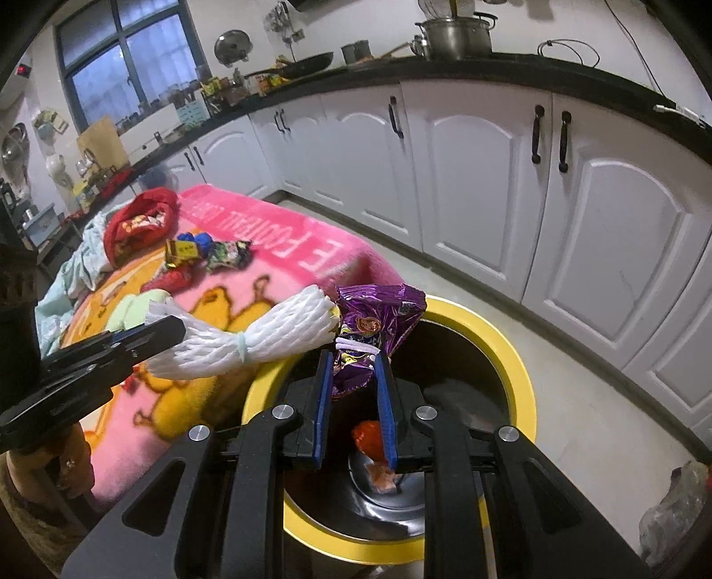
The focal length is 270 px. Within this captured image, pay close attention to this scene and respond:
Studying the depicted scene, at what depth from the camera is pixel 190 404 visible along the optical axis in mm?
216

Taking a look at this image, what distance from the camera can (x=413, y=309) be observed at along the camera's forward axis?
0.137 m

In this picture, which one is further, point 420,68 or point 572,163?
point 420,68

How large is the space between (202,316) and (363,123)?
2.487 ft

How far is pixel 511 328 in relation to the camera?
2.470 ft

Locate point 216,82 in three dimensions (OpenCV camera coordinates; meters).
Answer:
(-1.012, -1.549, 1.375)

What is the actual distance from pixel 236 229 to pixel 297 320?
0.314m

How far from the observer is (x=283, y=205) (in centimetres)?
170.6

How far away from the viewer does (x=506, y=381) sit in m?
0.211

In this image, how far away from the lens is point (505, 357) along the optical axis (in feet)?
0.716

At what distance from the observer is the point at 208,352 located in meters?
0.151

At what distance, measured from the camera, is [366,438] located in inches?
13.88

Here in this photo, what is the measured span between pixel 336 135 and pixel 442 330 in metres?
0.890

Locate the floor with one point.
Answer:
[592,401]

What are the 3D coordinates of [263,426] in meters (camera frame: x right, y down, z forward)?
(-0.027, 0.039, 0.071)

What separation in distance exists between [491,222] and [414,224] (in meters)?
0.307

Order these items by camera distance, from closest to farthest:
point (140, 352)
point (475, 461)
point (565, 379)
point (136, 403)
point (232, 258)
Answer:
1. point (475, 461)
2. point (140, 352)
3. point (136, 403)
4. point (232, 258)
5. point (565, 379)

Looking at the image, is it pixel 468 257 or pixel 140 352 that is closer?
pixel 140 352
